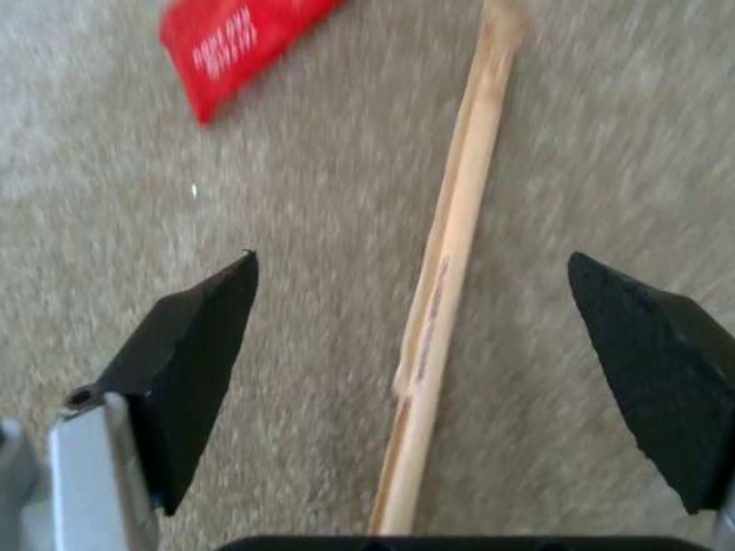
Prompt: Give me the depth of the surface at (536, 373).
Response: Somewhere near 4.9 inches.

Prompt: Compute the depth of the surface at (632, 182) in camera coordinates.
Response: 5.3 inches from the camera.

Prompt: Depth estimate for the surface at (184, 16), please.
Response: Maybe 6.8 inches.

Prompt: Say the depth of the surface at (556, 230).
Response: Somewhere near 5.4 inches.

Prompt: please estimate depth for the surface at (171, 147)
Response: About 7.2 inches.

